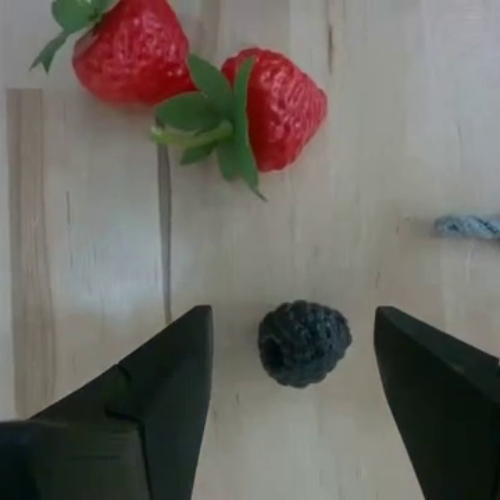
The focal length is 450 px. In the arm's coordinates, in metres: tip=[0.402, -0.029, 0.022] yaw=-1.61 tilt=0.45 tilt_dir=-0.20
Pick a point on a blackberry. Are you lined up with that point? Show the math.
Blackberry: at (303, 342)
Spot straight below the gripper: (298, 321)
Offset right in the image ≈ 0.001 m
Offset up in the image ≈ -0.006 m
Image right, in the arm's axes = (cos(yaw), sin(yaw)) = (cos(-1.61), sin(-1.61)) = (-0.039, -0.999)
Image up, in the arm's axes = (-sin(yaw), cos(yaw)) = (0.999, -0.039)
Move = offset right × image right + offset up × image up = 0.001 × (-0.039, -0.999) + (-0.006) × (0.999, -0.039) = (-0.006, -0.001) m
Target = tip + move = (0.402, -0.029) + (-0.006, -0.001) = (0.396, -0.030) m
Distance to move = √((-0.006)² + (-0.001)²) = 0.006 m
Lined up (within 0.02 m)? 0.006 < 0.02, so yes
